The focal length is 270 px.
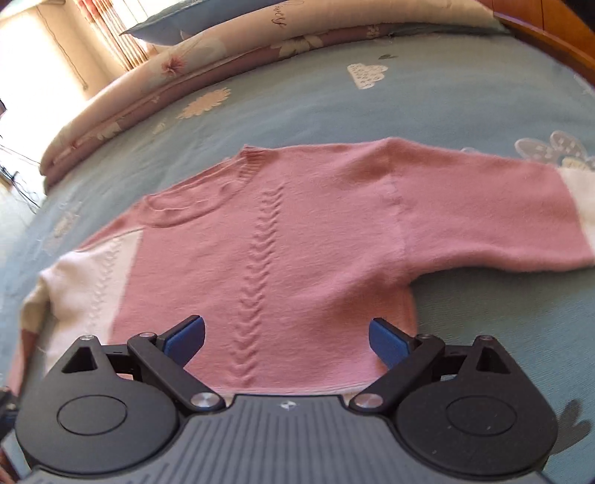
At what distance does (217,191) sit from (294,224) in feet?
0.412

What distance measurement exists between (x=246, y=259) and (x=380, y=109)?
260mm

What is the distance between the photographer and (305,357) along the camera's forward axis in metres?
0.168

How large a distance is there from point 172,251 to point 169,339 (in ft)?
0.685

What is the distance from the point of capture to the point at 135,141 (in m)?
0.638

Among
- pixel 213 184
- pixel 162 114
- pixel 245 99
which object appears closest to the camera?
pixel 213 184

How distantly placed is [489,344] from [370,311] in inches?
3.78

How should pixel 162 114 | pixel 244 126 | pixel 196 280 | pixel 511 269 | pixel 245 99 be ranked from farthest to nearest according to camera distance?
pixel 162 114
pixel 245 99
pixel 244 126
pixel 196 280
pixel 511 269

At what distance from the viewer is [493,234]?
0.520ft

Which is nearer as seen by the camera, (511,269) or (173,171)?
(511,269)

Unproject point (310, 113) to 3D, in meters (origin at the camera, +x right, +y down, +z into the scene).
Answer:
(0.032, -0.202, 0.358)

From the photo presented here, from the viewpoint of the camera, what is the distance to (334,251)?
204 mm

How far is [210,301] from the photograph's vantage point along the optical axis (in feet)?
0.731

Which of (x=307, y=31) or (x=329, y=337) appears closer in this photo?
(x=329, y=337)

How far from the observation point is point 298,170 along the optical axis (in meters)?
0.280

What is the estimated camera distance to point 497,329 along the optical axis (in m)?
0.134

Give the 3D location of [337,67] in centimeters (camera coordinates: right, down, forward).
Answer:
(9.7, -37.1, 45.2)

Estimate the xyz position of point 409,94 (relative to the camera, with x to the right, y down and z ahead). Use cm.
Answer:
(17.0, -22.4, 31.4)

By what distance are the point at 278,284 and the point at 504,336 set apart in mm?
166

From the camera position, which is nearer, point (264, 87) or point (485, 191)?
point (485, 191)

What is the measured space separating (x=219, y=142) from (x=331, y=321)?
1.148 feet

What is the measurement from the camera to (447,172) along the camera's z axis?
0.683ft

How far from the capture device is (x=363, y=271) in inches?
7.04
